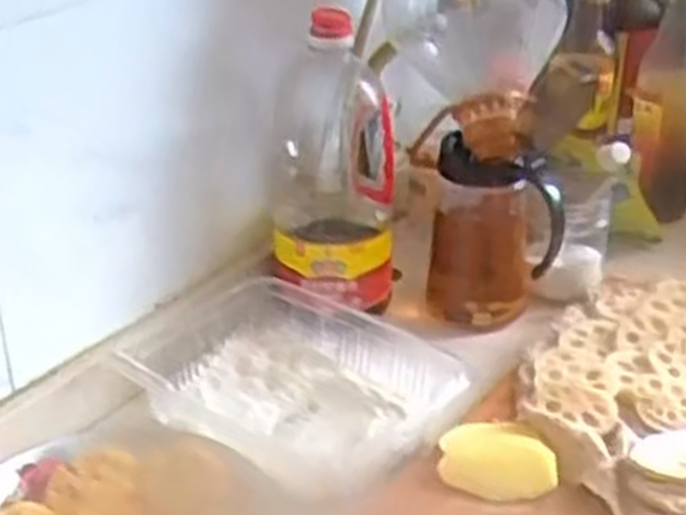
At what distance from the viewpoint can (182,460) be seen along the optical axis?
69.6cm

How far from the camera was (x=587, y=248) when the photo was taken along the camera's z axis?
96.1cm

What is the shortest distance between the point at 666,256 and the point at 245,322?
414 millimetres

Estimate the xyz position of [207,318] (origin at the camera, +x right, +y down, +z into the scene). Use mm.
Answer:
(-108, 48, 874)

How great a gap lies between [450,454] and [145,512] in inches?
8.22

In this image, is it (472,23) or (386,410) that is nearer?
(386,410)

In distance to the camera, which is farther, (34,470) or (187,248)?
(187,248)

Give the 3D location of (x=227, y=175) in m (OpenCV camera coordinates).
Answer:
(-0.094, -0.067, 0.902)

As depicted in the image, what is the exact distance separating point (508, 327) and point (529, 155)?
0.482ft

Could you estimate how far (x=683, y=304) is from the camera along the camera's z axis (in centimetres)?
90.1

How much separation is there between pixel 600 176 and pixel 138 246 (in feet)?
1.312

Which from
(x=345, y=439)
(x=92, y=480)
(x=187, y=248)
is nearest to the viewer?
(x=92, y=480)

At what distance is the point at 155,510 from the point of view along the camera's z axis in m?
0.670

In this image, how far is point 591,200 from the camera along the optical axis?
92.7 cm

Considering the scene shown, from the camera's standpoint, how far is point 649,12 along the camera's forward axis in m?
1.191

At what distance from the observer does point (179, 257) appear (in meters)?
0.901

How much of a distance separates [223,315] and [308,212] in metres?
0.120

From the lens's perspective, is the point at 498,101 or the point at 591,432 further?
the point at 498,101

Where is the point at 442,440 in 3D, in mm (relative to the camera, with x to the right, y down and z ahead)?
(69, 126, 762)

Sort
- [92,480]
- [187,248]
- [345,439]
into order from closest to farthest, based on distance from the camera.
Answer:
[92,480]
[345,439]
[187,248]

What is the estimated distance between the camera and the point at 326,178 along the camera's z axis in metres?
0.966

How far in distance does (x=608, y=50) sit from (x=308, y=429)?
0.493 metres

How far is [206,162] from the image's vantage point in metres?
0.888
